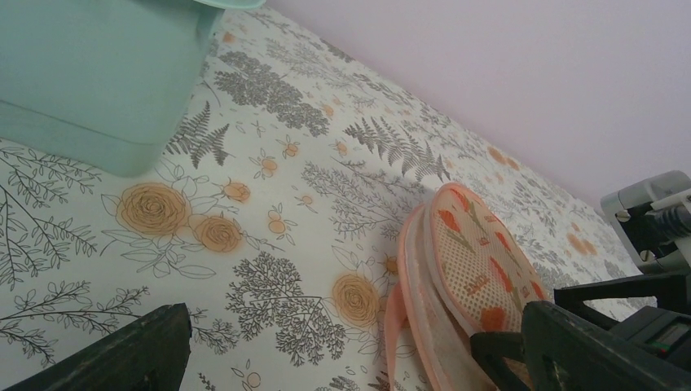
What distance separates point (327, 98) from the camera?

Close to 40.9 cm.

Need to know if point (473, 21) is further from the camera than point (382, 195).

yes

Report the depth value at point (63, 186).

19.3 cm.

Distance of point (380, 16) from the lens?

49.1 cm or so.

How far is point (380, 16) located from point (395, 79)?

Around 9.7 cm.

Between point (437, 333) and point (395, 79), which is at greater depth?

Point (395, 79) is further.

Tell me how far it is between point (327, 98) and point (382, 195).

Somewhere around 14.1 cm.

